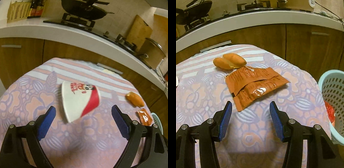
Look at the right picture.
lens-to-bread roll at column 229, row 61 distance: 7.7 inches.
the white counter at column 251, row 19 or the flat orange wrapper at column 256, row 86 nearer camera: The flat orange wrapper.
true distance the spot at pixel column 317, row 135 to the white counter at column 251, row 19: 13.6 inches.
the spot at pixel column 255, row 152 distance to camera: 3.9 inches.
